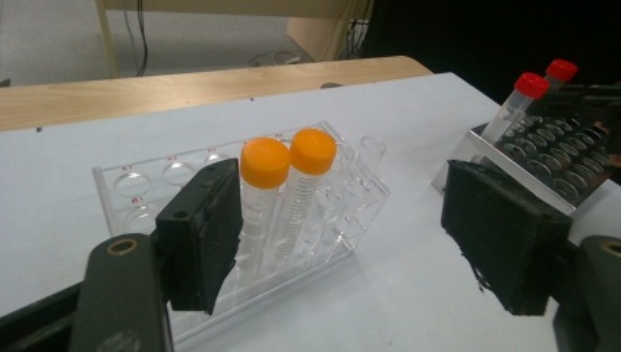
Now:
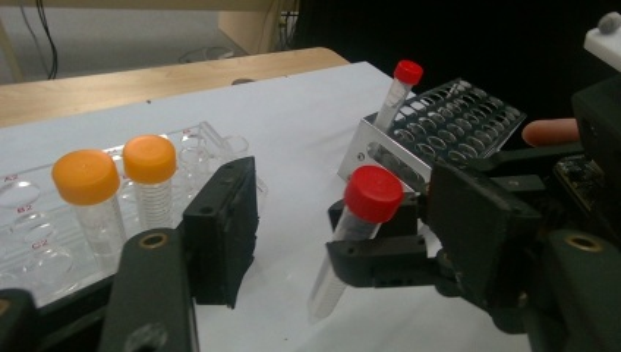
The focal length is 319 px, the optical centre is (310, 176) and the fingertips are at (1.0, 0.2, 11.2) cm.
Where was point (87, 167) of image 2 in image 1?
[271, 153]
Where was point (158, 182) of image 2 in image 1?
[317, 174]
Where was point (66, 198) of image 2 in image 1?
[249, 180]
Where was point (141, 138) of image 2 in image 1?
[305, 130]
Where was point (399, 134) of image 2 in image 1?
[508, 148]
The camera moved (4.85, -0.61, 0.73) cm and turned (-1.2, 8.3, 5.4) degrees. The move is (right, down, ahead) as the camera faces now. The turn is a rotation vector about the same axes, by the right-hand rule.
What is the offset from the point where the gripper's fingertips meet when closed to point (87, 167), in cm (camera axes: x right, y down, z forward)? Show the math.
Match in image 1: (271, 153)
Lens distortion: small
With the camera's turn undone = (271, 153) rotated by (1.2, -8.3, -5.4) degrees = (220, 152)
Shift in x = 220 - 87 = 133 px
Pixels from centre = 220 - 310 = -90 px
Depth = (focal length × move right - pixels from centre × move ahead) / shift = (319 × 4.85 - (-90) × 0.73) / 133 = (1547.15 - (-65.7)) / 133 = 1612.85 / 133 = 12.1 cm
Right of the camera = (x - centre x) × depth / focal length = (87 - 310) × 12.1 / 319 = -8.5 cm
Down from the camera = (y - centre y) × depth / focal length = (167 - 176) × 12.1 / 319 = -0.3 cm
From the fingertips = (right, down, depth) - fingertips = (-8.5, -0.3, 12.1) - (1.0, 0.2, 11.2) = (-9.5, -0.5, 0.9) cm
If I closed now, would that point be between the fingertips? no
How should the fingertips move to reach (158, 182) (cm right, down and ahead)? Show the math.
Match in image 1: (317, 174)
Lens distortion: small
With the camera's turn undone = (317, 174) rotated by (1.2, -8.3, -5.4) degrees = (270, 169)
Shift in x = 270 - 158 = 112 px
Pixels from centre = 270 - 310 = -40 px
Depth = (focal length × move right - pixels from centre × move ahead) / shift = (319 × 4.85 - (-40) × 0.73) / 112 = (1547.15 - (-29.2)) / 112 = 1576.35 / 112 = 14.1 cm
Right of the camera = (x - centre x) × depth / focal length = (158 - 310) × 14.1 / 319 = -6.7 cm
Down from the camera = (y - centre y) × depth / focal length = (182 - 176) × 14.1 / 319 = 0.3 cm
From the fingertips = (right, down, depth) - fingertips = (-6.7, 0.3, 14.1) - (1.0, 0.2, 11.2) = (-7.7, 0.1, 2.9) cm
If I closed now, would that point be between the fingertips? no
